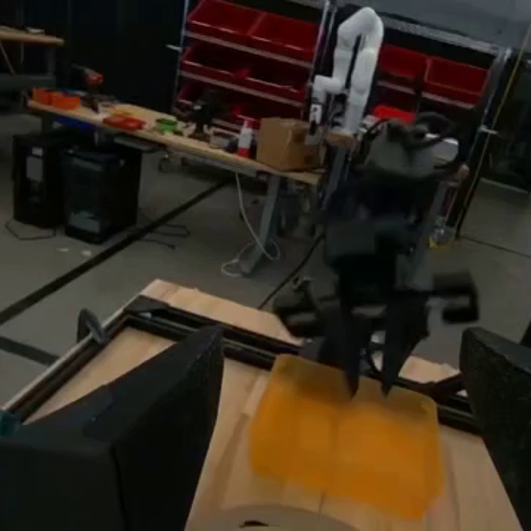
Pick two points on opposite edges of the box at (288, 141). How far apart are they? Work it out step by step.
Actual size ≈ 28.9 cm
Edge pixels: (288, 120), (288, 170)
Size in pixels = 170 - 120 = 50 px
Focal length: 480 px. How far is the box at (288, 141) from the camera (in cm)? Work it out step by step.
Distance from the camera = focal length · actual size / size in pixels = 480 · 28.9 / 50 = 277.4 cm
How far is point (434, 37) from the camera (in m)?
4.713
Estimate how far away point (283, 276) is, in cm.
331.3
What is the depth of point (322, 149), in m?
2.976
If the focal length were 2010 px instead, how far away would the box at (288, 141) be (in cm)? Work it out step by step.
Distance from the camera = focal length · actual size / size in pixels = 2010 · 28.9 / 50 = 1161.8 cm
